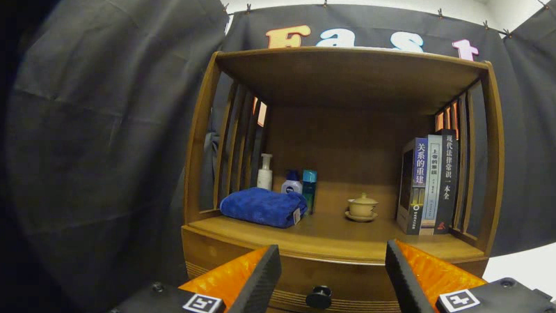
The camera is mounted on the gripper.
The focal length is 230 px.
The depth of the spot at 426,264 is 3.6in.
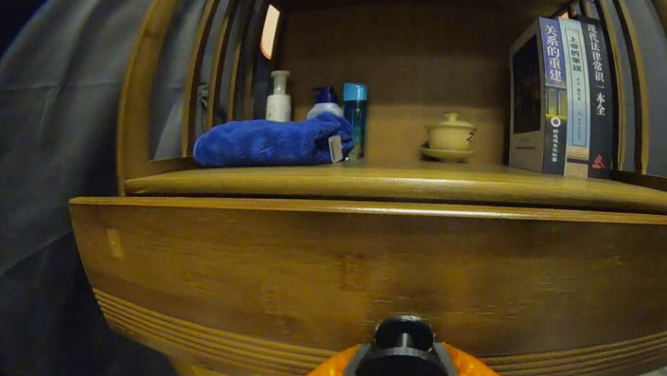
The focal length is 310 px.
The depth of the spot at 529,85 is 13.6in.
